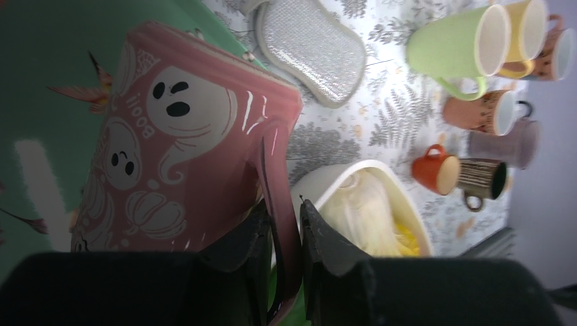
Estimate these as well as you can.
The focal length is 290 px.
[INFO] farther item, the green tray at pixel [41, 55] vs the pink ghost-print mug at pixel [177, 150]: the green tray
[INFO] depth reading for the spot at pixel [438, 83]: 435 mm
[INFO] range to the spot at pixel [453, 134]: 536 mm
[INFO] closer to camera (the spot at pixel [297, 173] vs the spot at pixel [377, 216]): the spot at pixel [377, 216]
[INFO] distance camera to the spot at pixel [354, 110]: 388 mm
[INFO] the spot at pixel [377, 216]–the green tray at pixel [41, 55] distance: 315 mm
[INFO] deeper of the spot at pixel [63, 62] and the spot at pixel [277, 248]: the spot at pixel [63, 62]
